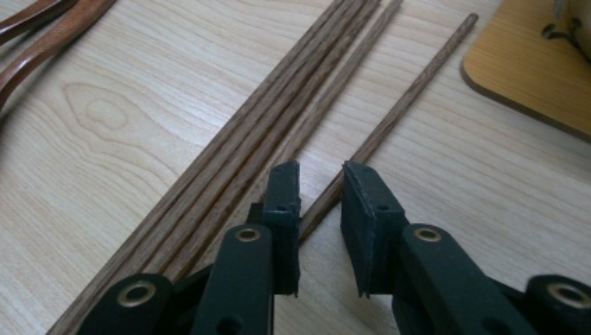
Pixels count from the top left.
From this vantage point, how far off is the single wooden chopstick at 397,119? Use a full sentence.

From where the picture was taken, the single wooden chopstick at 397,119 is about 126 millimeters away.

At what distance from the camera does the surface at 34,144 appear? Use a full sentence.

The distance between the camera and the surface at 34,144 comes out to 138 millimeters.

How long would a straight line from the bamboo coaster at 528,69 to the single wooden chopstick at 397,119 be? Use a full sentence.

distance from the bamboo coaster at 528,69 to the single wooden chopstick at 397,119 is roughly 59 millimeters

Can you see whether the surface at 87,152 or the surface at 431,212 is farther from the camera? Use a full sentence.

Ranking the surface at 87,152 and the surface at 431,212 by depth, the farther comes out as the surface at 87,152.

How far does the surface at 137,226 sit from the surface at 535,198? Use a full sentence.

The real-world distance between the surface at 535,198 and the surface at 137,226 is approximately 148 millimeters.

